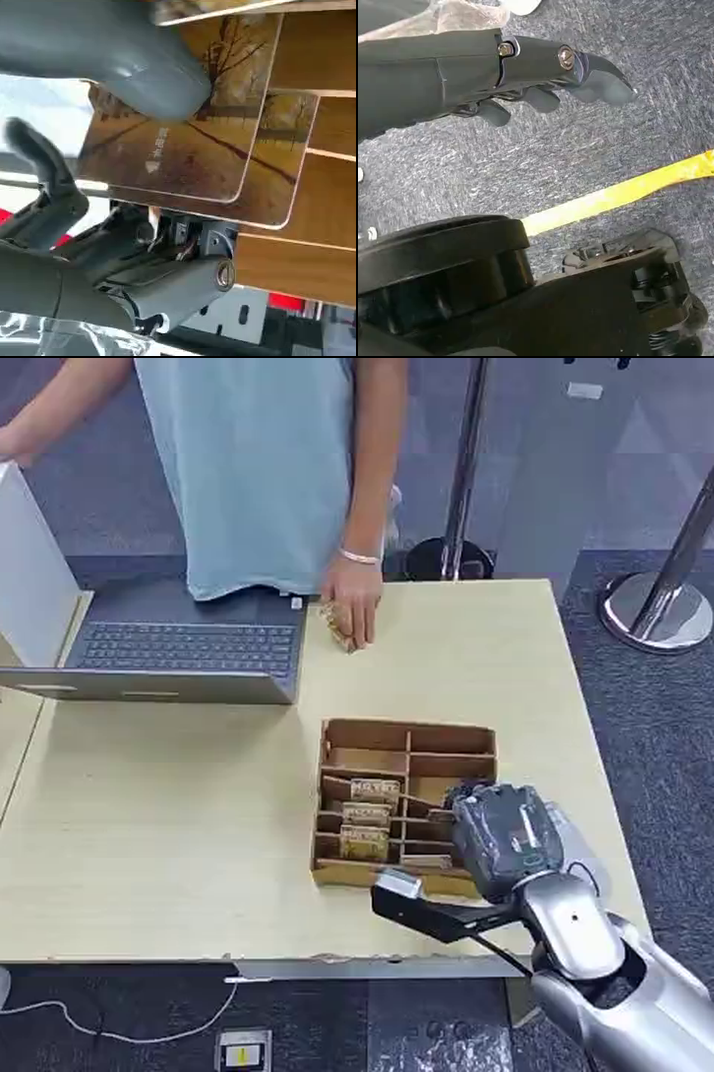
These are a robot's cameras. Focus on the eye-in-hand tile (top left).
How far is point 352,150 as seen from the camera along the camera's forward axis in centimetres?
12.2

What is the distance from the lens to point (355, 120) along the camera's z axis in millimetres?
125

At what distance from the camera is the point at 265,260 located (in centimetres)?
19.3

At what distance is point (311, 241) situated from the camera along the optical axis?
6.16 inches

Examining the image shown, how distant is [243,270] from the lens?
7.71 inches

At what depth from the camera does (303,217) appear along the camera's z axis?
0.527 ft

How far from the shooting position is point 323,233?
155mm

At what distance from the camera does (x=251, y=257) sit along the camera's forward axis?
19.6 centimetres

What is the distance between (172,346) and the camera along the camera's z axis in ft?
3.385
